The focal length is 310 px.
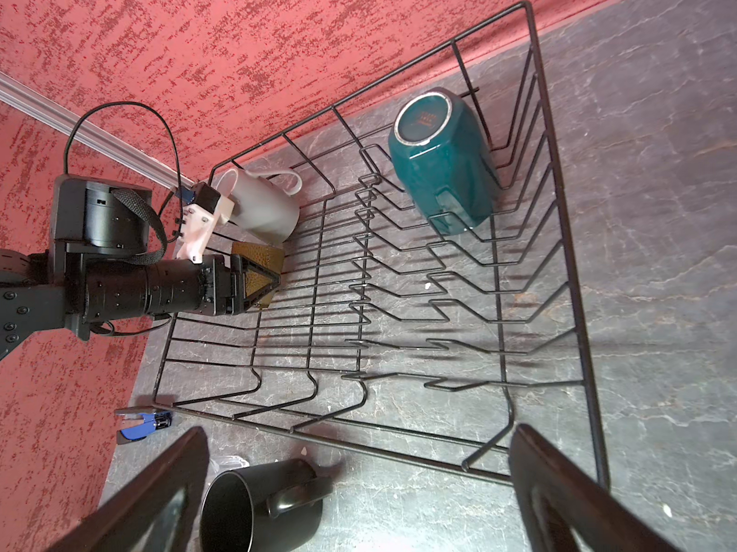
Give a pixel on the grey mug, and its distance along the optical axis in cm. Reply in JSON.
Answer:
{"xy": [261, 205], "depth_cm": 42.2}

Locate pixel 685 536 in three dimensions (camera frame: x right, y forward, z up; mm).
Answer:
(203, 214, -156)

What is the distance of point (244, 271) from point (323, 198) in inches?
7.06

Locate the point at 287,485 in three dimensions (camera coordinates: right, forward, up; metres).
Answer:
(-0.085, 0.324, -0.204)

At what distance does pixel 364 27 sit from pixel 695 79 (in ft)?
1.138

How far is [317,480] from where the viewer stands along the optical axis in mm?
314

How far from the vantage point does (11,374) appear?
1.783 ft

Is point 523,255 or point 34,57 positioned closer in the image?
point 523,255

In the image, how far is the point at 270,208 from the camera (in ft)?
1.412

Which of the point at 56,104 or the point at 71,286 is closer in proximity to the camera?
the point at 71,286

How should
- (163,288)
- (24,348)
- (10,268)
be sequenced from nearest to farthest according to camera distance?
(10,268)
(163,288)
(24,348)

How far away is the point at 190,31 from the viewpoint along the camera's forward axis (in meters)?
0.424

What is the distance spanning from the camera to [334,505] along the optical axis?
34.5cm

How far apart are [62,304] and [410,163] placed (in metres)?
0.306

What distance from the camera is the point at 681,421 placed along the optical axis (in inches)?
8.99

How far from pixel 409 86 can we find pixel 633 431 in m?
0.454

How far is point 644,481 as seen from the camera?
0.753 ft

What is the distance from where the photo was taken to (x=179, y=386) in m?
0.561
